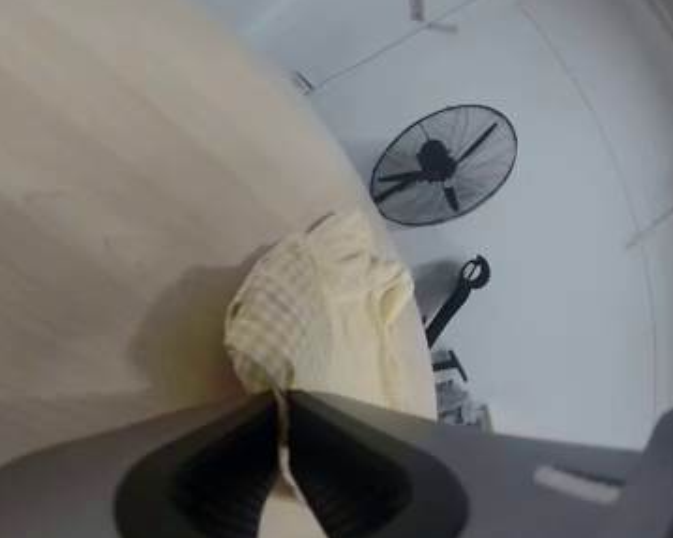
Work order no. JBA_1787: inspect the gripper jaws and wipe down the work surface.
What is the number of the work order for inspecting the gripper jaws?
The work order number is JBA_1787.
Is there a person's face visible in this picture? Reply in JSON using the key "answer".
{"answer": "no"}
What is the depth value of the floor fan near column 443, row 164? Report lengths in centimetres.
132.2
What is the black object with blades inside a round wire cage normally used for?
It is normally used to move air around and keep people cool.
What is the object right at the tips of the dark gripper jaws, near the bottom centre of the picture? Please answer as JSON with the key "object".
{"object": "cloth"}
